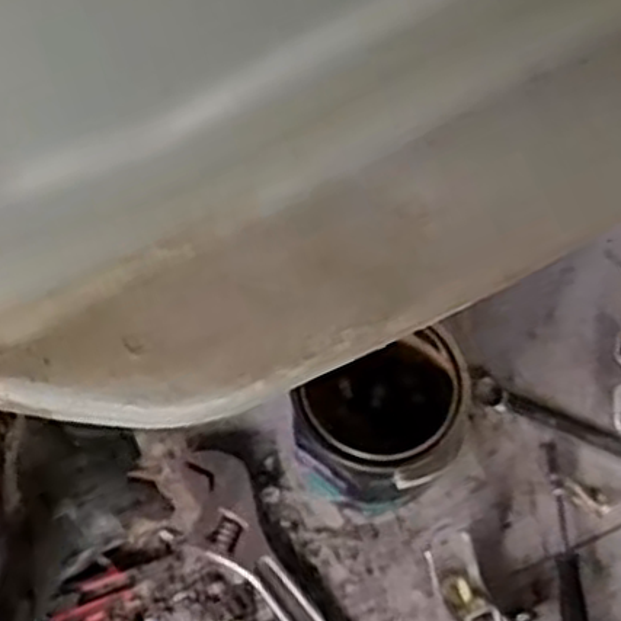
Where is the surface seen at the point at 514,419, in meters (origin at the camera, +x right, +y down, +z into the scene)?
(0.203, 0.108, 0.984)

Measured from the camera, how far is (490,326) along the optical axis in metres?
1.04

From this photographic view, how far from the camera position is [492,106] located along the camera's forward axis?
0.15 m

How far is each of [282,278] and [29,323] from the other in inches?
1.69

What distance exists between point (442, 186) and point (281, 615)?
81.9cm

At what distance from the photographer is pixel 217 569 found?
927mm

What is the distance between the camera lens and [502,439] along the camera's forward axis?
976 mm

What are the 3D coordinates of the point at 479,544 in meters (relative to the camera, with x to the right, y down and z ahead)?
(0.159, 0.221, 0.943)

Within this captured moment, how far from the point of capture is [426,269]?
0.473ft

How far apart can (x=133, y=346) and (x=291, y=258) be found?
29 millimetres

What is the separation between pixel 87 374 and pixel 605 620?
2.829ft

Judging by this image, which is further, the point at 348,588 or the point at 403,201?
the point at 348,588

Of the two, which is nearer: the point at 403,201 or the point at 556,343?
the point at 403,201

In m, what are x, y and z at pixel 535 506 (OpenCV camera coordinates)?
(0.216, 0.187, 0.954)

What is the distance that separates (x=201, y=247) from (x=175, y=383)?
0.87 inches

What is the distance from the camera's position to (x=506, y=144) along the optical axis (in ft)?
0.48

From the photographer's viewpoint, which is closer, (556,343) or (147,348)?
(147,348)

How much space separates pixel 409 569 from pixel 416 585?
0.02 meters

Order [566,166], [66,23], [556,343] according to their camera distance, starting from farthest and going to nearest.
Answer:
[556,343], [566,166], [66,23]

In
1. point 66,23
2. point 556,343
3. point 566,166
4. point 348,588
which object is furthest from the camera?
point 556,343

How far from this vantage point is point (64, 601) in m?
0.90

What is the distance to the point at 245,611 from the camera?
917mm

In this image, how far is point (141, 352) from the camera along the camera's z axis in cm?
15.1
